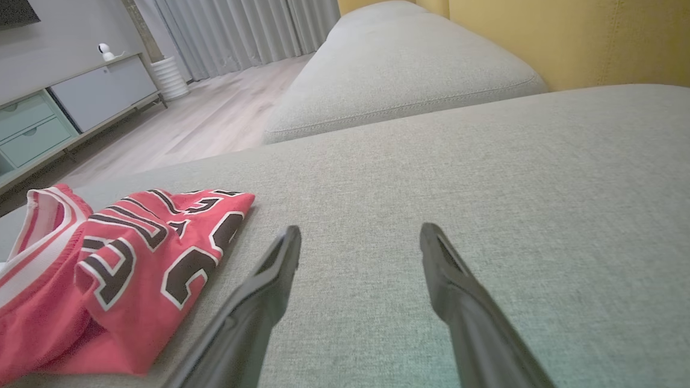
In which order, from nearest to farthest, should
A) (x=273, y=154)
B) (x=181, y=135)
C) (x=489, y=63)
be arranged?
1. (x=273, y=154)
2. (x=489, y=63)
3. (x=181, y=135)

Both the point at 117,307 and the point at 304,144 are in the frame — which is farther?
the point at 304,144

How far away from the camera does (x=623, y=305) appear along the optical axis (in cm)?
12.6

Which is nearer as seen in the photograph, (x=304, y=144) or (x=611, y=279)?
(x=611, y=279)

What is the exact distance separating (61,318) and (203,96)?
10.057ft

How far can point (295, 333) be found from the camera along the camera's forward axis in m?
0.155

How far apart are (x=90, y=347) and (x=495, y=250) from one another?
24.2 cm

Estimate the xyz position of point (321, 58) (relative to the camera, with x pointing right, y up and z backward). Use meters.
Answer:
(-0.071, 0.409, -0.923)

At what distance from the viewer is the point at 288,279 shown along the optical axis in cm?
9.1

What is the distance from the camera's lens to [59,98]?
6.119ft

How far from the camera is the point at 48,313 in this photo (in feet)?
0.549

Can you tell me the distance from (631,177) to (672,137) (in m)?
0.078

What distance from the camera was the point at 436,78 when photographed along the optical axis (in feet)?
1.790

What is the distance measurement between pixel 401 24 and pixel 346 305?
3.825 ft

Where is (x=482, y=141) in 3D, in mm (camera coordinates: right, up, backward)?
(126, 48, -269)

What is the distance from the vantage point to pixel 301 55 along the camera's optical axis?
346.9 cm

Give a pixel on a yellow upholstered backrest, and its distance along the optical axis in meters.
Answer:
(573, 23), 0.452 meters

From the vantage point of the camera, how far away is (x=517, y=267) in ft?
0.507
